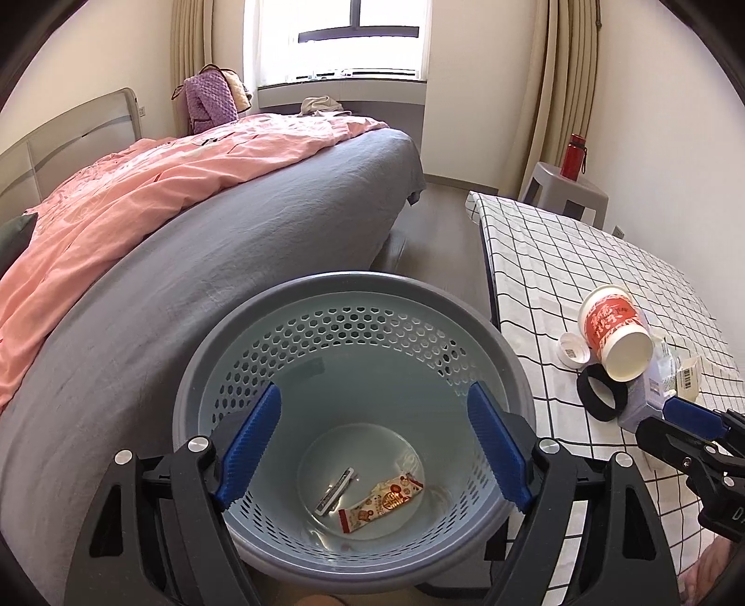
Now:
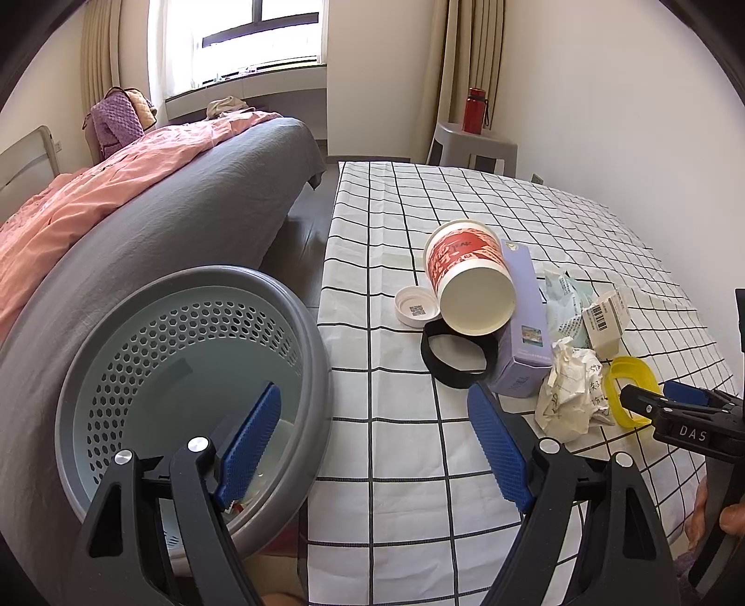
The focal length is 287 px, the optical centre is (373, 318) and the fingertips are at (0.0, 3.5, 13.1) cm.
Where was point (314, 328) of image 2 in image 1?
[515, 357]
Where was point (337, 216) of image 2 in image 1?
[497, 252]
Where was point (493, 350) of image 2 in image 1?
[622, 393]
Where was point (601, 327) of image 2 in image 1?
[686, 386]
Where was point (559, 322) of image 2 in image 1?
[660, 378]
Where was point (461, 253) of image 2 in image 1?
[624, 317]
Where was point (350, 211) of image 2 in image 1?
[504, 249]
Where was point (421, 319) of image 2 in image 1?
[577, 361]
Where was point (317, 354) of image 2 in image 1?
[525, 381]
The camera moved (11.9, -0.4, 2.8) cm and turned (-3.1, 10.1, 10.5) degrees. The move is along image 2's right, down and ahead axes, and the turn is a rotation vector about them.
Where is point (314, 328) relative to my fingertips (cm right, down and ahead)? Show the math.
In image 1: (515, 357)
Lens distortion: too large to triangulate
Estimated depth ≈ 19.5 cm
Right of the camera = (x - centre x) × depth / focal length = (314 - 373) × 19.5 / 287 = -4.0 cm
Down from the camera = (y - centre y) × depth / focal length = (328 - 318) × 19.5 / 287 = 0.7 cm
From the fingertips = (right, down, depth) - fingertips = (-4.0, 0.7, 19.5) - (0.0, 3.5, 13.1) = (-4.0, -2.8, 6.4) cm
If I closed now, would that point be between the fingertips? no
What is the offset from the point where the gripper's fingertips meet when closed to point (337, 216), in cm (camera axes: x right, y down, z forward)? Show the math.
In image 1: (497, 252)
Lens distortion: too large to triangulate
Estimated depth ≈ 32.2 cm
Right of the camera ≈ -4.3 cm
Down from the camera ≈ -11.9 cm
From the fingertips = (right, down, depth) - fingertips = (-4.3, -11.9, 32.2) - (0.0, 3.5, 13.1) = (-4.3, -15.4, 19.1) cm
If I closed now, would that point be between the fingertips? no
